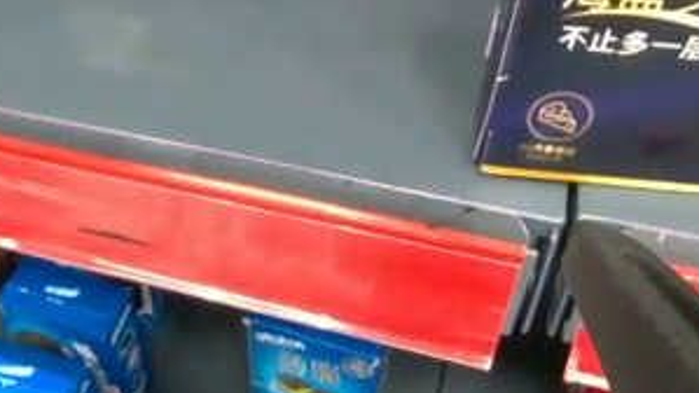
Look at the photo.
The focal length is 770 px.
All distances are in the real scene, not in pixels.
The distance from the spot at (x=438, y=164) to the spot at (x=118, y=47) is 5 in.
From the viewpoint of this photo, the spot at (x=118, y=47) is 11 in away.
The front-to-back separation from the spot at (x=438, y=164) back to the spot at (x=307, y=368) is 11 in.
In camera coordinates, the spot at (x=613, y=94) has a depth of 8 in.
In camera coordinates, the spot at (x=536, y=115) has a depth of 9 in.
